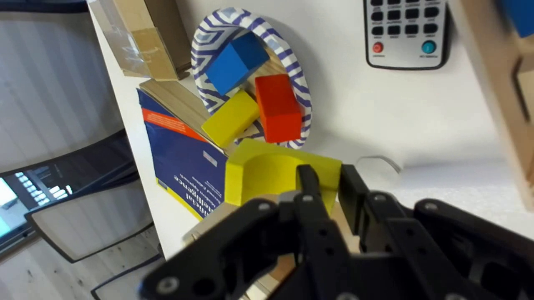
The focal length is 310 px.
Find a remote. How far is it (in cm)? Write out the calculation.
Position in the image: (406, 23)
Opposite edges: (365, 35), (448, 35)
Size in pixels = 448 - 365 = 83 px
True size: about 4.8 cm
Depth = focal length * true size / size in pixels = 310 * 4.8 / 83 = 17.9 cm
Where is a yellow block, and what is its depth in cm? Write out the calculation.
Position in the image: (236, 115)
Opposite edges: (221, 107), (243, 131)
Size in pixels = sqrt((243 - 221)^2 + (131 - 107)^2) = 33 px
True size: about 3.4 cm
Depth = focal length * true size / size in pixels = 310 * 3.4 / 33 = 31.9 cm
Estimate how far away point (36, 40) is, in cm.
70.8
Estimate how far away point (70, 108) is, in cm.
89.4
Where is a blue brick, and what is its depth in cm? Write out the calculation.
Position in the image: (242, 57)
Opposite edges: (225, 48), (247, 78)
Size in pixels = sqrt((247 - 225)^2 + (78 - 48)^2) = 37 px
True size: about 3.3 cm
Depth = focal length * true size / size in pixels = 310 * 3.3 / 37 = 27.6 cm
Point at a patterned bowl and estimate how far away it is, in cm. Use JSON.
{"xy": [230, 20], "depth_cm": 25.9}
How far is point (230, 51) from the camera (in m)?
0.28
